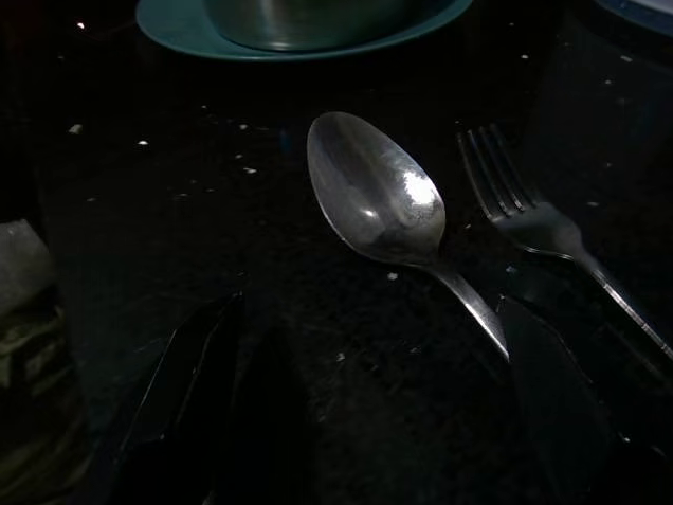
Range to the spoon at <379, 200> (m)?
0.144 m.

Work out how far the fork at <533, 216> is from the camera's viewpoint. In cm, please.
14.0 cm.

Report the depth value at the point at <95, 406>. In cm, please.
9.9 cm.

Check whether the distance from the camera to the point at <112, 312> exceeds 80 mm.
Yep.

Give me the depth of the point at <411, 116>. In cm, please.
18.9 cm.

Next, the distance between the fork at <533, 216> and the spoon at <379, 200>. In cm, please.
5.1 cm.

